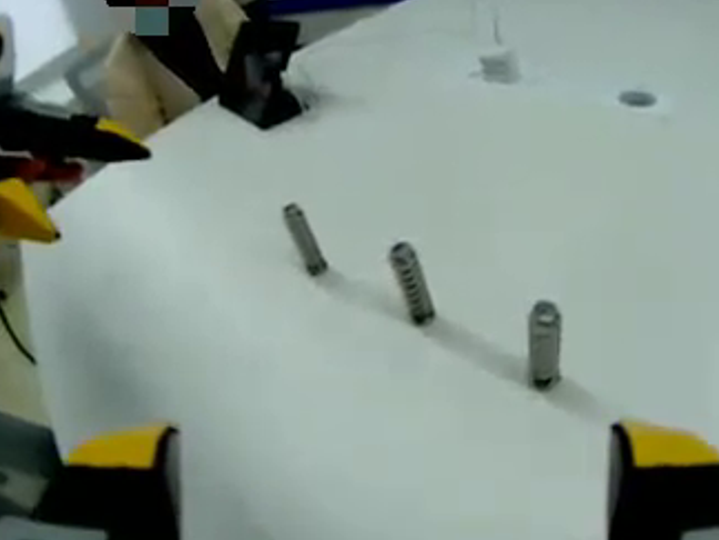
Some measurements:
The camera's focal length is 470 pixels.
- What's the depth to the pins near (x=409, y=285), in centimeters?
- 26.0cm
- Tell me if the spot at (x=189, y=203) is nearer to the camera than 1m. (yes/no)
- yes
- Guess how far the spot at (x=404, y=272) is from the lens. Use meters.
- 0.255m
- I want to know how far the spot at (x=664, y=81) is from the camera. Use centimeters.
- 40.6cm
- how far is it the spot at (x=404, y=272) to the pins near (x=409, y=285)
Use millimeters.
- 10mm
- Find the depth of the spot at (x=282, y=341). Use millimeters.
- 304mm
